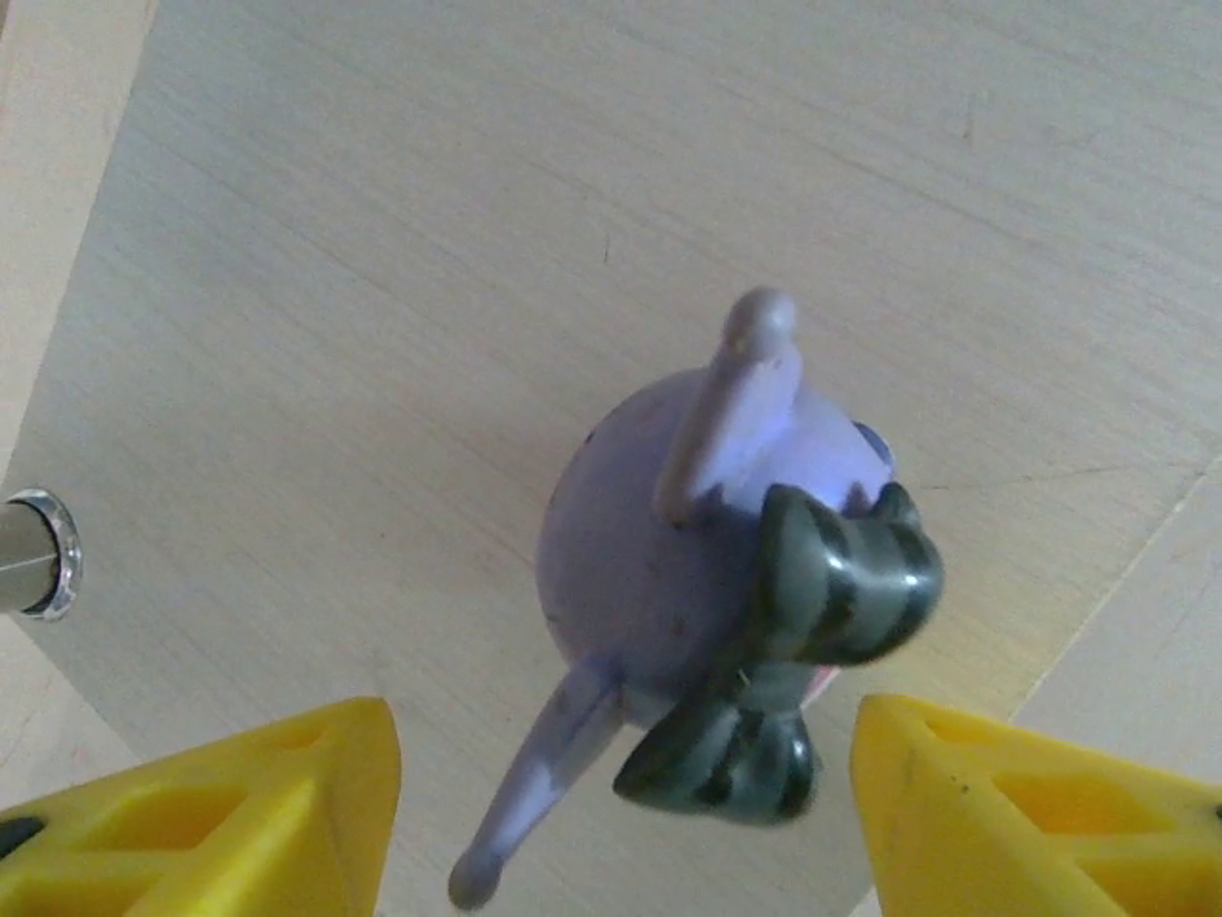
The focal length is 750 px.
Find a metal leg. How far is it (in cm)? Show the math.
Pixel: (41, 543)
Edge pixels: (41, 491), (41, 619)
Apparent span = 619 - 491 = 128 px
True span ≈ 3.0 cm
Distance from the camera = focal length × true span / apparent span = 750 × 3.0 / 128 = 17.6 cm
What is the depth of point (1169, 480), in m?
0.09
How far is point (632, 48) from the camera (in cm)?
11.3
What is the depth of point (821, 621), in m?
0.05
